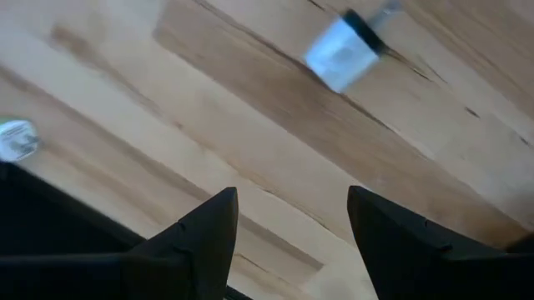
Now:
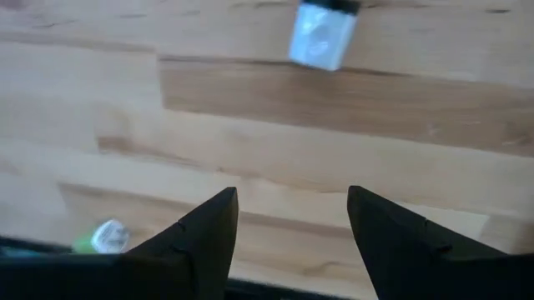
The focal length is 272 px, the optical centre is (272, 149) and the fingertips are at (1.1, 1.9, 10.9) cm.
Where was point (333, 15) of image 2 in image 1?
[362, 46]
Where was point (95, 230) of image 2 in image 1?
[3, 124]
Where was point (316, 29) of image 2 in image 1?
[342, 49]
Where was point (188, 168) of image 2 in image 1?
[144, 108]
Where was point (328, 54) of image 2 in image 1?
[338, 76]
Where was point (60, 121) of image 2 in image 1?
out of view
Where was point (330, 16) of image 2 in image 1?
[359, 45]
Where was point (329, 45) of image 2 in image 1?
[343, 69]
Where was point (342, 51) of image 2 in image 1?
[352, 81]
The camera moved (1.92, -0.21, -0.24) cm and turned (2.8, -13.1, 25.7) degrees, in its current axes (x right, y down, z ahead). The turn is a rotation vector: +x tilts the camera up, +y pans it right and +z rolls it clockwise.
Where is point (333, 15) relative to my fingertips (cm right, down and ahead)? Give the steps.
Match in image 1: (362, 46)
Lens distortion: small
Without the rotation = (362, 46) rotated by (-2.8, 13.1, -25.7) degrees = (376, 8)
Shift in x = 376 − 333 = 43 px
Pixels from centre = 376 − 272 = 104 px
Depth = (focal length × move right − pixels from centre × move ahead) ÷ shift = (272 × 1.92 − 104 × (-0.24)) ÷ 43 = (522.24 − (-24.96)) ÷ 43 = 547.2 ÷ 43 = 12.7 cm
Right of the camera = (x − centre x) × depth ÷ focal length = (333 − 272) × 12.7 ÷ 272 = 2.8 cm
Down from the camera = (y − centre y) × depth ÷ focal length = (15 − 149) × 12.7 ÷ 272 = -6.3 cm
From the fingertips = (right, down, depth) − fingertips = (2.8, -6.3, 12.7) − (1.1, 1.9, 10.9) = (1.7, -8.2, 1.8) cm
Would the fingertips close on that exact spot? no
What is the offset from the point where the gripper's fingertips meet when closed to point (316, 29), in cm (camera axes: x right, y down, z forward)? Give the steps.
Match in image 1: (342, 49)
Lens distortion: small
Without the rotation = (342, 49) rotated by (-2.8, 13.1, -25.7) degrees = (357, 22)
Shift in x = 357 − 316 = 41 px
Pixels from centre = 357 − 272 = 85 px
Depth = (focal length × move right − pixels from centre × move ahead) ÷ shift = (272 × 1.92 − 85 × (-0.24)) ÷ 41 = (522.24 − (-20.4)) ÷ 41 = 542.64 ÷ 41 = 13.2 cm
Right of the camera = (x − centre x) × depth ÷ focal length = (316 − 272) × 13.2 ÷ 272 = 2.1 cm
Down from the camera = (y − centre y) × depth ÷ focal length = (29 − 149) × 13.2 ÷ 272 = -5.8 cm
From the fingertips = (right, down, depth) − fingertips = (2.1, -5.8, 13.2) − (1.1, 1.9, 10.9) = (1.0, -7.7, 2.3) cm
Would the fingertips close on that exact spot? no
